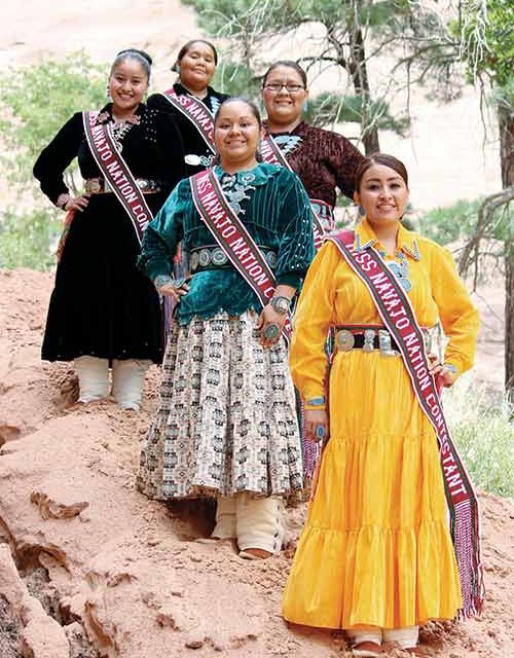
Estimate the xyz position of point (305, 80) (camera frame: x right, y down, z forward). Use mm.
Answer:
(220, -1121, 5438)

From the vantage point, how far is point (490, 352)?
70.9ft

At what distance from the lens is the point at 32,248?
15.8m

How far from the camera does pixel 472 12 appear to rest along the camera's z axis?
8531 mm

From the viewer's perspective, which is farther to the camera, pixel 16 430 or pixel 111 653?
pixel 16 430

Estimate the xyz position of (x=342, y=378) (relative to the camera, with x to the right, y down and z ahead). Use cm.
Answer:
(29, 17, 409)

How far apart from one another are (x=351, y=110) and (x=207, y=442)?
684cm

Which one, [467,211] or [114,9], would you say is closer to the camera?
[467,211]

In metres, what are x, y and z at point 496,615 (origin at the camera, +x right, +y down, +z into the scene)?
(0.93, 1.12, 4.70)

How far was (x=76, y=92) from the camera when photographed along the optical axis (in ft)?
48.5

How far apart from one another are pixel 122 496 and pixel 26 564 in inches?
19.5

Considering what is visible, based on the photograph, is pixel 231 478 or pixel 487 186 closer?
pixel 231 478

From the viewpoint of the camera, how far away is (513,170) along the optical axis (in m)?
10.8

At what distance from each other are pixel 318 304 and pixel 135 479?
4.69 feet

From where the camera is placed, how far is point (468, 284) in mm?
21562

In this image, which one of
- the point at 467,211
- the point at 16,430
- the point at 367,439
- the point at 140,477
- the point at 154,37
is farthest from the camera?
the point at 154,37

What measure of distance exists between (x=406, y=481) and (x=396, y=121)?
305 inches

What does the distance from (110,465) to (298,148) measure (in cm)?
164

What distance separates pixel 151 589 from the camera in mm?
4312

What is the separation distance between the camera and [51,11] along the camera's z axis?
36.6m

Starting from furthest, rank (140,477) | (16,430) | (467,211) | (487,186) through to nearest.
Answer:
(487,186), (467,211), (16,430), (140,477)

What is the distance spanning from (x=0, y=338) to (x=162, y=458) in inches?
110

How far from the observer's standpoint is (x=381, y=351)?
408 cm
